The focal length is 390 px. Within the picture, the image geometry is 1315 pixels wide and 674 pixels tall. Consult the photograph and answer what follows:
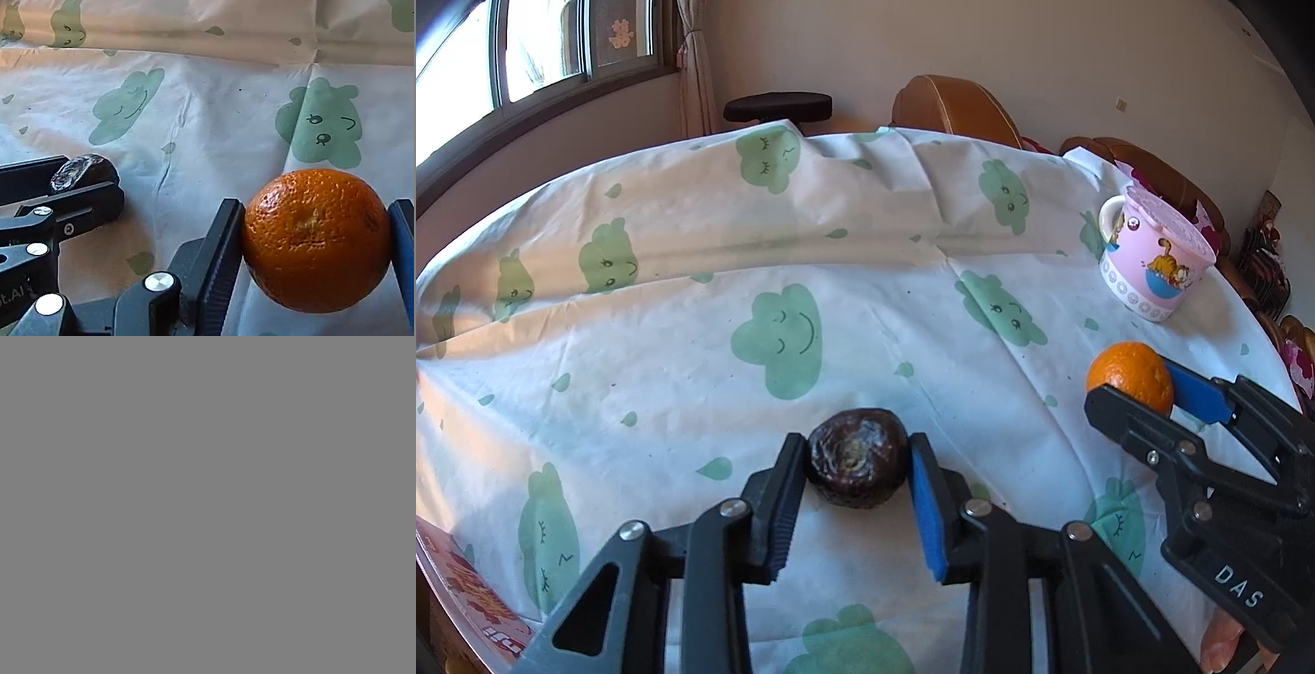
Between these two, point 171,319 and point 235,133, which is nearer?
point 171,319

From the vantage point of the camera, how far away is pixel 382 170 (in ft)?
0.54

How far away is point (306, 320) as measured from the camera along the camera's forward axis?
12.8cm

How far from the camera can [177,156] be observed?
7.79 inches

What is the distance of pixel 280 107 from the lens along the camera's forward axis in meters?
0.20

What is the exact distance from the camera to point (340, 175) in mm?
109

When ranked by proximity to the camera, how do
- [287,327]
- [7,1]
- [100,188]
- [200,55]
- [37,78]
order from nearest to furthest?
1. [287,327]
2. [100,188]
3. [200,55]
4. [37,78]
5. [7,1]

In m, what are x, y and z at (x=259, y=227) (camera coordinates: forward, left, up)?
(0.108, -0.014, -0.017)

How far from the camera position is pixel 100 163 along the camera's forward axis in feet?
0.60

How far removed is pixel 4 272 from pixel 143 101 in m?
0.16

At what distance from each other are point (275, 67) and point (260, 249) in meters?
0.15

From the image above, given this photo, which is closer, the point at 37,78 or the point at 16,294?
the point at 16,294

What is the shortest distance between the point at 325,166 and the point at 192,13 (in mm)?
154

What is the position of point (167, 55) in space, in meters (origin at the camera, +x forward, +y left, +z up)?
(0.264, 0.030, 0.078)

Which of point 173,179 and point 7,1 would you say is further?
point 7,1

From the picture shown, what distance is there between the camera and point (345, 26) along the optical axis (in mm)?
215

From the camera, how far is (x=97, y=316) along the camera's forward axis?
0.08 metres

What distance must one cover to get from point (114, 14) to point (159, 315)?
0.27m

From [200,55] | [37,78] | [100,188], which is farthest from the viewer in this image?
[37,78]

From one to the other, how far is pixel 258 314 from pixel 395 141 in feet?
0.35

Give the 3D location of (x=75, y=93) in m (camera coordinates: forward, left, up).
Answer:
(0.264, 0.097, 0.049)

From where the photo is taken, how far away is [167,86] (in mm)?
240
